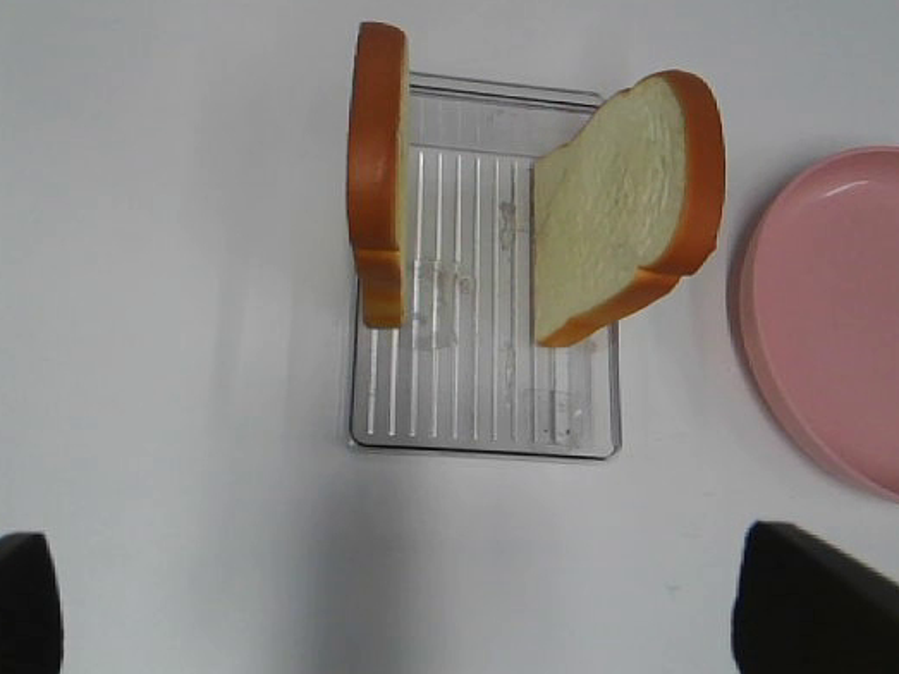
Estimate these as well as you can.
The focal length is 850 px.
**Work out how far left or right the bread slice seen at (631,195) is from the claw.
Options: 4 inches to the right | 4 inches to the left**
4 inches to the right

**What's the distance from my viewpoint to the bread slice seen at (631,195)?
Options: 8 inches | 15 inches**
15 inches

